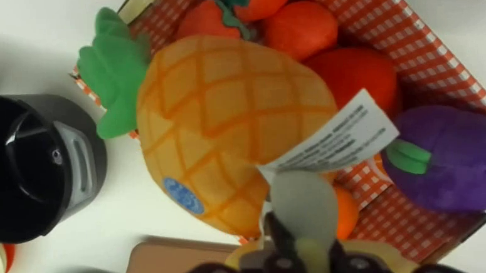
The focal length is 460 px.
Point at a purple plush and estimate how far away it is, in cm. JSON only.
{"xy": [455, 156], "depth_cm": 27.6}
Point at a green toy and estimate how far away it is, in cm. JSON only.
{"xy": [115, 56], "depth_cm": 25.5}
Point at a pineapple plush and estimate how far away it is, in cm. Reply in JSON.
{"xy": [232, 101], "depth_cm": 17.5}
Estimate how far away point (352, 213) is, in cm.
37.3
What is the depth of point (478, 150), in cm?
27.1
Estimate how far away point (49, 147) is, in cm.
42.2
